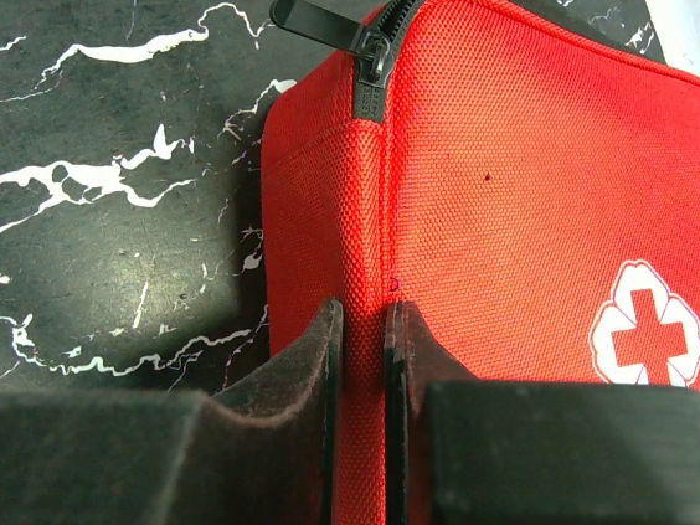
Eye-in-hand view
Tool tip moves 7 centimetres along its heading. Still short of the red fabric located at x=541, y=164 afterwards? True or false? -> false
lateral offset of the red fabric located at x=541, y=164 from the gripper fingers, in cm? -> 6.1 centimetres to the right
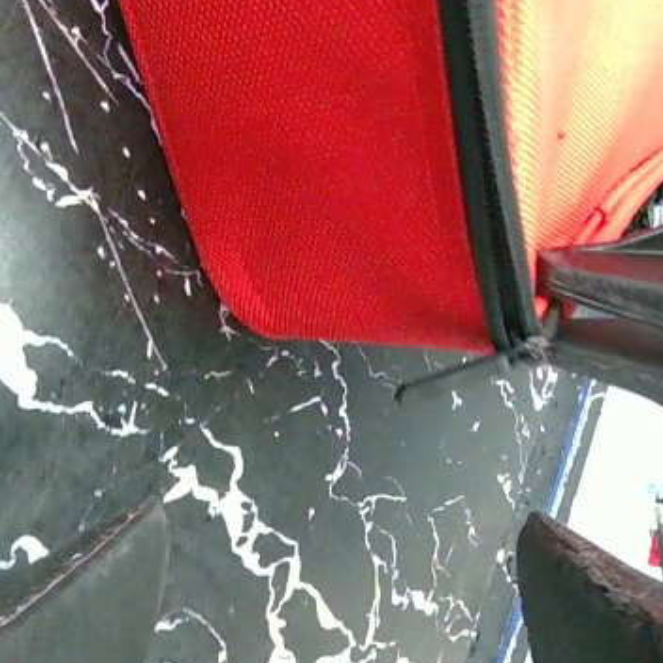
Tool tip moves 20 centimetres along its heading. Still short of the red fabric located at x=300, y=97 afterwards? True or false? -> false
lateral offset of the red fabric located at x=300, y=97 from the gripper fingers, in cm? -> 0.9 centimetres to the left
